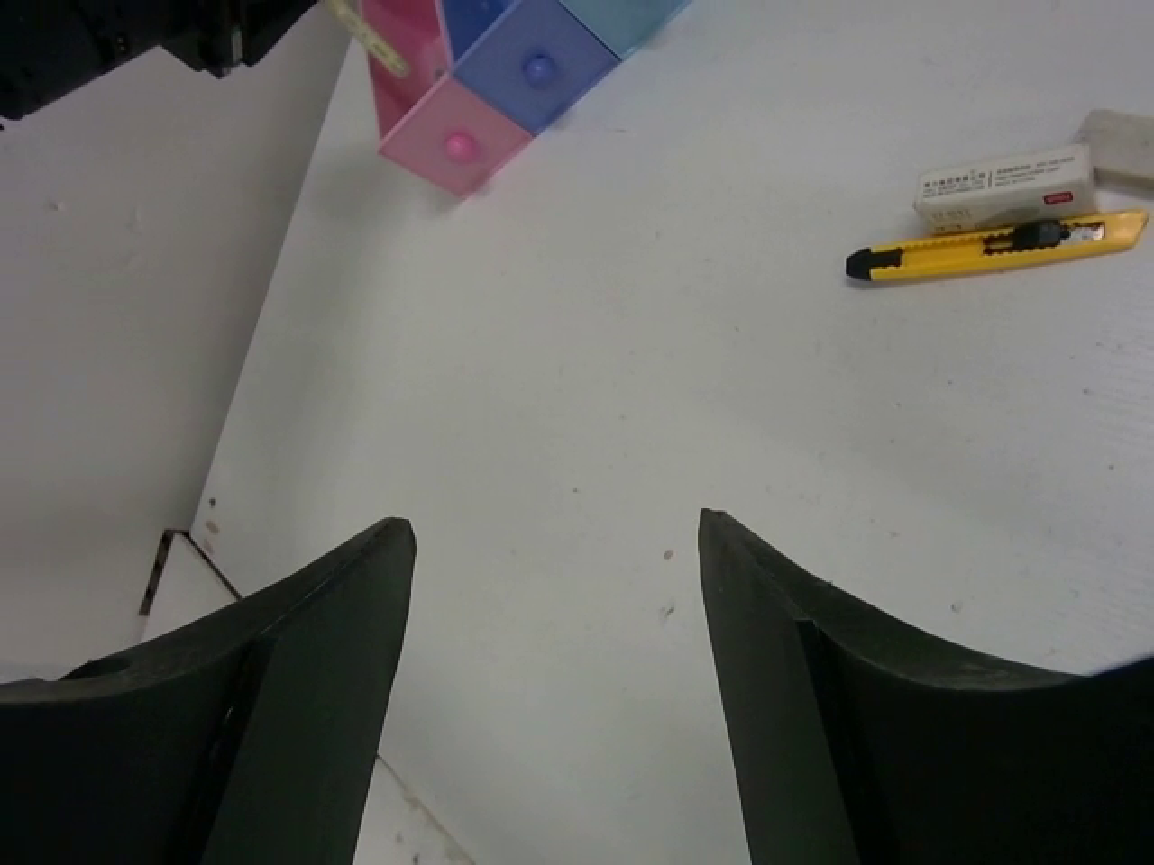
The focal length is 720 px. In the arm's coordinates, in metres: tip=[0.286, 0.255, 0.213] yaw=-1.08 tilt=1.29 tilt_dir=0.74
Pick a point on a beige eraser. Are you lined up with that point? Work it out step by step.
Beige eraser: at (1120, 139)
Spot straight below the gripper: (868, 596)
Offset right in the picture ~ 0.115 m
Offset up in the picture ~ 0.147 m
Picture right, in the arm's axes = (cos(yaw), sin(yaw)) = (cos(-1.08), sin(-1.08)) = (0.471, -0.882)
Picture up, in the arm's axes = (-sin(yaw), cos(yaw)) = (0.882, 0.471)
Move = offset right * picture right + offset up * picture up = 0.115 * (0.471, -0.882) + 0.147 * (0.882, 0.471) = (0.184, -0.032) m
New position = tip + move = (0.286, 0.255) + (0.184, -0.032) = (0.470, 0.223) m
Length of the move = sqrt(0.184**2 + (-0.032)**2) = 0.187 m
Lined up (within 0.02 m)? 0.187 >= 0.02, so no
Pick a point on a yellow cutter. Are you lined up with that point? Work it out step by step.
Yellow cutter: at (1052, 242)
Spot straight below the gripper: (868, 596)
Offset right in the picture ~ 0.088 m
Offset up in the picture ~ 0.120 m
Picture right, in the arm's axes = (cos(yaw), sin(yaw)) = (cos(-1.08), sin(-1.08)) = (0.471, -0.882)
Picture up, in the arm's axes = (-sin(yaw), cos(yaw)) = (0.882, 0.471)
Move = offset right * picture right + offset up * picture up = 0.088 * (0.471, -0.882) + 0.120 * (0.882, 0.471) = (0.147, -0.021) m
New position = tip + move = (0.286, 0.255) + (0.147, -0.021) = (0.433, 0.234) m
Length of the move = sqrt(0.147**2 + (-0.021)**2) = 0.148 m
Lined up (within 0.02 m)? 0.148 >= 0.02, so no
